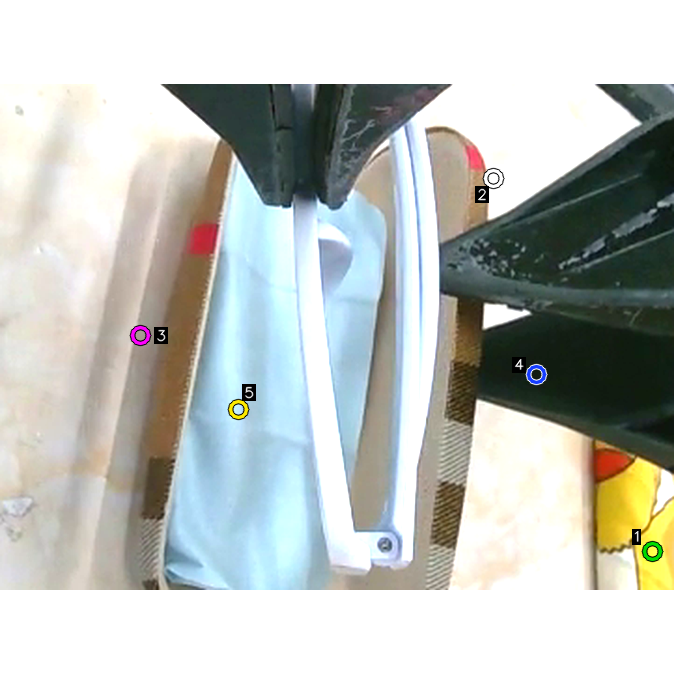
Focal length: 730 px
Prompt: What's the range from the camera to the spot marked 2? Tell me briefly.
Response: 13.9in or so.

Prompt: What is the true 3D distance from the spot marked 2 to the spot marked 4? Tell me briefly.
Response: The distance is about 5.9in.

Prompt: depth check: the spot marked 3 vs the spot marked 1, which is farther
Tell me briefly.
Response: The spot marked 1 is farther.

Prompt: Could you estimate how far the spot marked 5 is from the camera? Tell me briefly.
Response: The spot marked 5 sits about 8.5in away.

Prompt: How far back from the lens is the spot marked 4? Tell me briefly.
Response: The camera is 9.1in from the spot marked 4.

